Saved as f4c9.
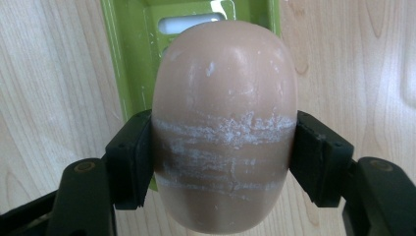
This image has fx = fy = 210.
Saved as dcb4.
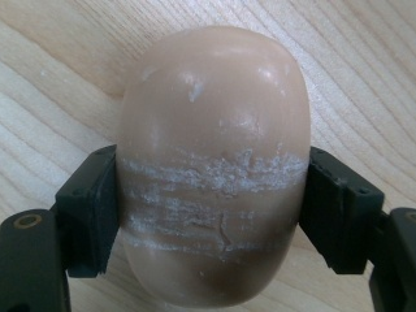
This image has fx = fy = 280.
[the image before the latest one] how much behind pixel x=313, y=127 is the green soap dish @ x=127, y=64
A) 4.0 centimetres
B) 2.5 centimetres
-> A) 4.0 centimetres
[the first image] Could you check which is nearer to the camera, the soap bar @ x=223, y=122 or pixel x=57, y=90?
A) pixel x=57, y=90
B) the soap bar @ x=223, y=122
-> B) the soap bar @ x=223, y=122
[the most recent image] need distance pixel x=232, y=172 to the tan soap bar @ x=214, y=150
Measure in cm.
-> 0.7 centimetres
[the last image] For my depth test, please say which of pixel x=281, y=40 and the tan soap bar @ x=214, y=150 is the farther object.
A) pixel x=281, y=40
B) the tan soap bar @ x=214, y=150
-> A) pixel x=281, y=40
